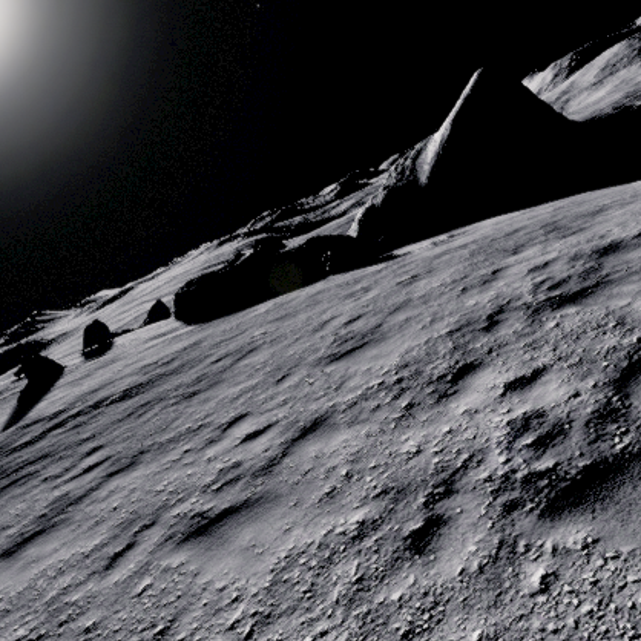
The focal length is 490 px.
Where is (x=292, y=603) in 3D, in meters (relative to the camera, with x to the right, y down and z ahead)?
(-0.22, 2.33, 3.94)

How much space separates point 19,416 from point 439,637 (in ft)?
62.0

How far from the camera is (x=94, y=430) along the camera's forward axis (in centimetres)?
1236

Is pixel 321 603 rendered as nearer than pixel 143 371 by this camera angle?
Yes

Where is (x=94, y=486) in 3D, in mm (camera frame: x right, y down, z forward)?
(-3811, 2893, 8804)

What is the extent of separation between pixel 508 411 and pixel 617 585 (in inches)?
91.9

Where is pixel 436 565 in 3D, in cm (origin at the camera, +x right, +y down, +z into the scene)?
(89, 188, 355)

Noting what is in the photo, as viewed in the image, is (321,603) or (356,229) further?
(356,229)

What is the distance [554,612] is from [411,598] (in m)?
1.02

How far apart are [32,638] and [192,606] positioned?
2.13 metres

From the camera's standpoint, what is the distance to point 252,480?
20.5ft

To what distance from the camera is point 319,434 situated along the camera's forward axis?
6.53 meters

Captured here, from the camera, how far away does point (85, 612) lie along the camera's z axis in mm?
5345

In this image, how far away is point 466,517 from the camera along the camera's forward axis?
383 cm

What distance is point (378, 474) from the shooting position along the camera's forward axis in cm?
502

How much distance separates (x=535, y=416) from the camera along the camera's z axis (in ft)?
15.2

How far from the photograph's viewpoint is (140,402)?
12788mm

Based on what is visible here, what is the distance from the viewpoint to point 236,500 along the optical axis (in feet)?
19.6

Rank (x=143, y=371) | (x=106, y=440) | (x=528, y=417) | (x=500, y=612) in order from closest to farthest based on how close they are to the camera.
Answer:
(x=500, y=612)
(x=528, y=417)
(x=106, y=440)
(x=143, y=371)

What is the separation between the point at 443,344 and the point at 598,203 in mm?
8354

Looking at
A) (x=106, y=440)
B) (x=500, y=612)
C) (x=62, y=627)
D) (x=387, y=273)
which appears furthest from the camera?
(x=387, y=273)

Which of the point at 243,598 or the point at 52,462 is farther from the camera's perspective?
the point at 52,462

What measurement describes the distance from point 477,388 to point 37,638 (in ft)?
17.9
